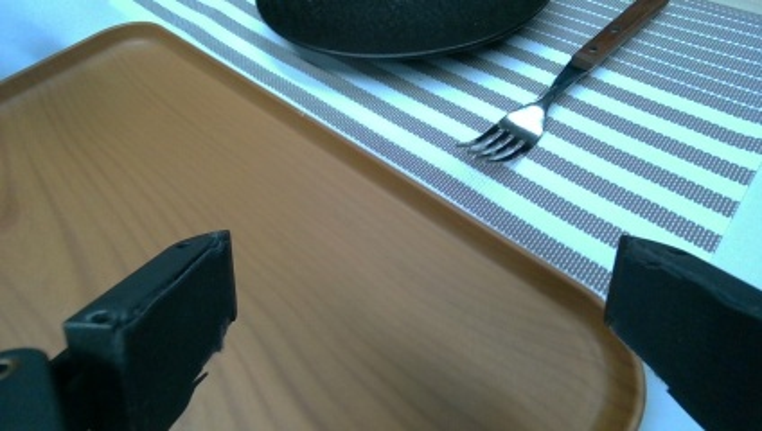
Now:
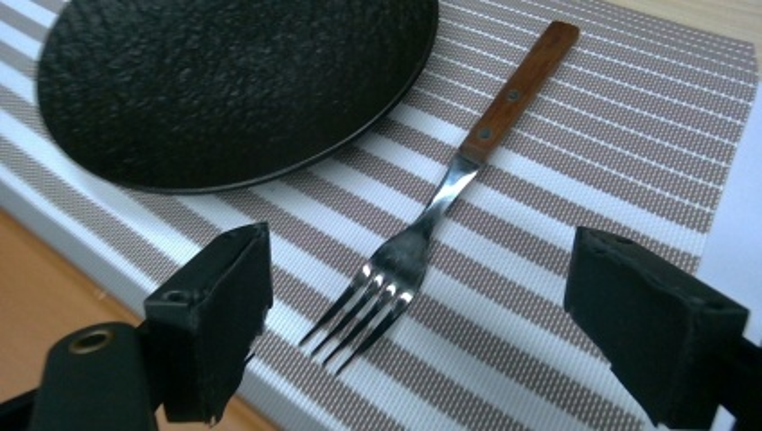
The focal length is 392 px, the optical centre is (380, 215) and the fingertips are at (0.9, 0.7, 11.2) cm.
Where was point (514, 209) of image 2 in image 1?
[613, 104]
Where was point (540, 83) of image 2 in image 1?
[635, 28]
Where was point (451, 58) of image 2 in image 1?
[561, 13]
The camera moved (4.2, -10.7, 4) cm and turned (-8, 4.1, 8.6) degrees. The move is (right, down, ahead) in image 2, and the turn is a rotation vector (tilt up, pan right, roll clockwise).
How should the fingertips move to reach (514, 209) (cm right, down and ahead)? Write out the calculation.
Match in image 1: (613, 104)
Lens distortion: small
Without the rotation = (613, 104) rotated by (8, -4.1, -8.6) degrees = (565, 15)
Disparity in y = 15 − 209 = -194 px
Pixels from centre = 15 − 215 = -200 px
Depth = (focal length × move down − pixels from centre × move ahead) ÷ disparity = (392 × (-10.7) − (-200) × 4) ÷ (-194) = (-4194.4 − (-800)) ÷ (-194) = -3394.4 ÷ (-194) = 17.5 cm
Right of the camera = (x − centre x) × depth ÷ focal length = (514 − 380) × 17.5 ÷ 392 = 6.0 cm
Down from the camera = (y − centre y) × depth ÷ focal length = (209 − 215) × 17.5 ÷ 392 = -0.3 cm
From the fingertips = (right, down, depth) − fingertips = (6.0, -0.3, 17.5) − (0.9, 0.7, 11.2) = (5.1, -1.0, 6.3) cm
Between the fingers? no
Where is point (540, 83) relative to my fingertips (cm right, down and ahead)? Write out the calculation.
Match in image 1: (635, 28)
Lens distortion: small
Without the rotation = (635, 28) rotated by (8, -4.1, -8.6) degrees = (581, -71)
Disparity in y = -71 − 83 = -154 px
Pixels from centre = -71 − 215 = -286 px
Depth = (focal length × move down − pixels from centre × move ahead) ÷ disparity = (392 × (-10.7) − (-286) × 4) ÷ (-154) = (-4194.4 − (-1144)) ÷ (-154) = -3050.4 ÷ (-154) = 19.8 cm
Right of the camera = (x − centre x) × depth ÷ focal length = (540 − 380) × 19.8 ÷ 392 = 8.1 cm
Down from the camera = (y − centre y) × depth ÷ focal length = (83 − 215) × 19.8 ÷ 392 = -6.7 cm
From the fingertips = (right, down, depth) − fingertips = (8.1, -6.7, 19.8) − (0.9, 0.7, 11.2) = (7.2, -7.4, 8.6) cm
Between the fingers? no
